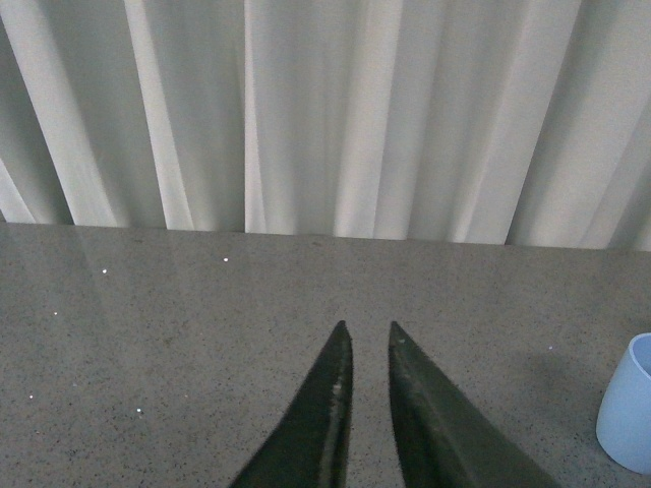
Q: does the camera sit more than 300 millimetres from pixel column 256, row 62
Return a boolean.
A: true
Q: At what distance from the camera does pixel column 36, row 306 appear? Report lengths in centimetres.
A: It's about 50.7 centimetres away.
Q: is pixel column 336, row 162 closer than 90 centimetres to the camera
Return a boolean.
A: true
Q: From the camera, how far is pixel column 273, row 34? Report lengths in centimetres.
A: Its depth is about 50.1 centimetres.
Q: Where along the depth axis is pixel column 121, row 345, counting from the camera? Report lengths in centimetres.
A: Maybe 45.3 centimetres.
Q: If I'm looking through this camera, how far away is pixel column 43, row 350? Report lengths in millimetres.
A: Roughly 443 millimetres from the viewpoint.
